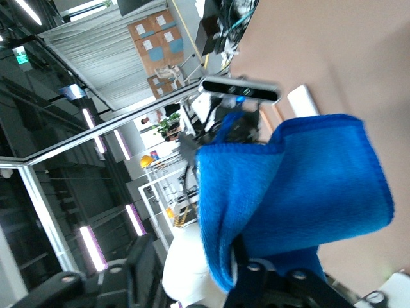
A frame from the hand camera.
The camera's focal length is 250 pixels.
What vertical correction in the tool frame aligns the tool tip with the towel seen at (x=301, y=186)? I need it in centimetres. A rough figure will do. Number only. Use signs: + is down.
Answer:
-4
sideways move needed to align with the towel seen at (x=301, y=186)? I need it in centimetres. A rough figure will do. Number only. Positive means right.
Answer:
7
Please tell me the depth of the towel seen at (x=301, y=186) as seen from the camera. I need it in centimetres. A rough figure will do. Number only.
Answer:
15
